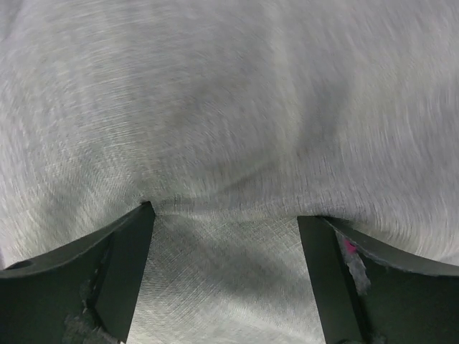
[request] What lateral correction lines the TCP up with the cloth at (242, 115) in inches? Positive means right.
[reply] +0.4
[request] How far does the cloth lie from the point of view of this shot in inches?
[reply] 5.2
